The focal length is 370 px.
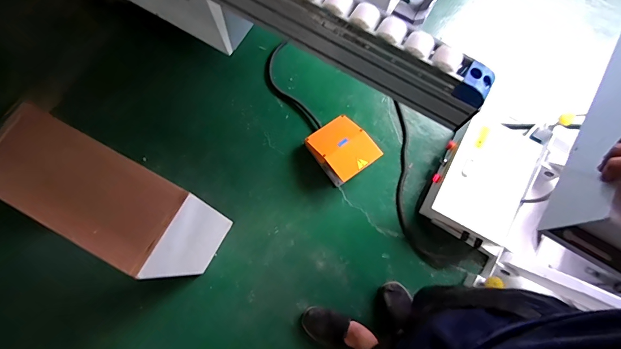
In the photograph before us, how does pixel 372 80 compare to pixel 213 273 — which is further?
pixel 213 273

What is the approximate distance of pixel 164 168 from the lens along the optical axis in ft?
4.070

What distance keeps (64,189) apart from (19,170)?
3.70 inches

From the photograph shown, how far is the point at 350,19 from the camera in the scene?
0.463m

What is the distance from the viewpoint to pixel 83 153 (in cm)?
79.1

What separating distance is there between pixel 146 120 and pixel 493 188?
114.5cm

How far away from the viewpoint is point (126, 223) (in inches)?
29.88

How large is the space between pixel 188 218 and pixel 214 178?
0.528 ft

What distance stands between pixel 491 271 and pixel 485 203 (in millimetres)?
226

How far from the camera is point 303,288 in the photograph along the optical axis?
122.9 cm

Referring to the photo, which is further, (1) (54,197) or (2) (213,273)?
(2) (213,273)

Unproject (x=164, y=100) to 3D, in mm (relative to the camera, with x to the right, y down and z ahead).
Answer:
(-472, -239, 1196)

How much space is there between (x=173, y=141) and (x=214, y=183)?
0.192m

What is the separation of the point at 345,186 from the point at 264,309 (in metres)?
0.488

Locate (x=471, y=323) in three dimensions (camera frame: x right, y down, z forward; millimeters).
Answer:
(208, 192, 474)

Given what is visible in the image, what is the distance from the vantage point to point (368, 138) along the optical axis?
1226mm

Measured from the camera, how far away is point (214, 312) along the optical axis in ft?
3.916

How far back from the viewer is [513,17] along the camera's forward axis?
1417 mm

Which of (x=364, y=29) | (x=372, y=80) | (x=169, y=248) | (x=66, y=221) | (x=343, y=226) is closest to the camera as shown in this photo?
(x=364, y=29)

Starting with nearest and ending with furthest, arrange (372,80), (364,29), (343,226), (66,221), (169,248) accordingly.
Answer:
(364,29) < (372,80) < (66,221) < (169,248) < (343,226)

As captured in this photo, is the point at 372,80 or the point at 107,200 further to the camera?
the point at 107,200

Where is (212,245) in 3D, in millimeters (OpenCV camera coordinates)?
(-320, 235, 1211)

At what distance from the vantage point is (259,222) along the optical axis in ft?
4.103
